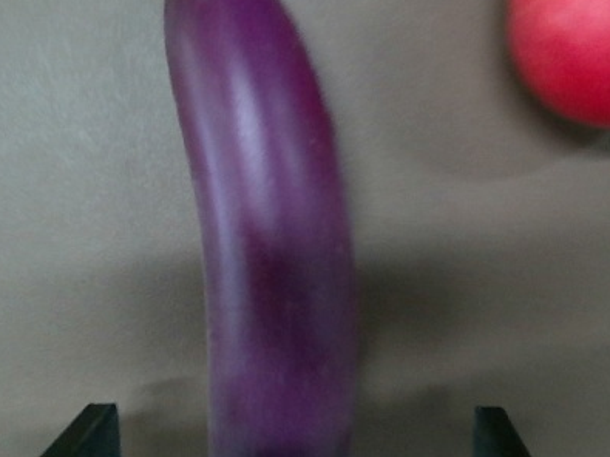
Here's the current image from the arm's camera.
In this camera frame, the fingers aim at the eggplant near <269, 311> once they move up.
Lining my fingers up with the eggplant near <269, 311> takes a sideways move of 0.2 in to the left.
